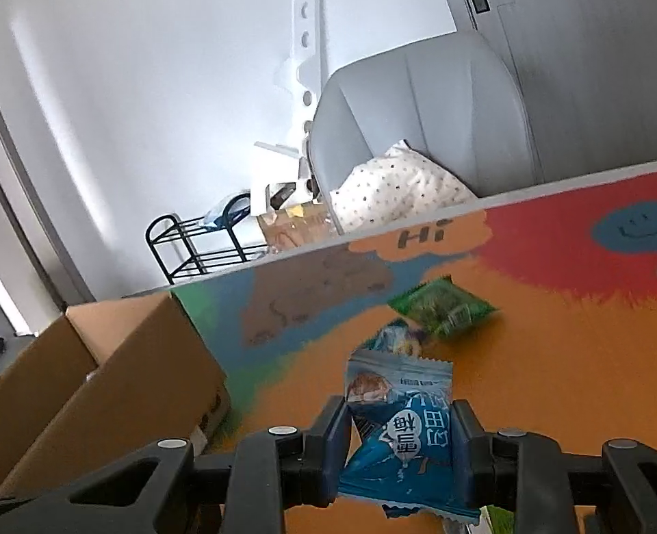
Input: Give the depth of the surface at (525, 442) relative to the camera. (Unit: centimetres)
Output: 9.1 cm from the camera.
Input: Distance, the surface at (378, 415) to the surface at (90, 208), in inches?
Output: ~118.3 in
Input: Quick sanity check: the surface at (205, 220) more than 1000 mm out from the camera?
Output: Yes.
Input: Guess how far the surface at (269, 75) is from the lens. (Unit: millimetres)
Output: The depth is 2022 mm.
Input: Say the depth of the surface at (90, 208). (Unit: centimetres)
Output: Depth: 275.4 cm.
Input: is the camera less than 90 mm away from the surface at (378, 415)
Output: No.
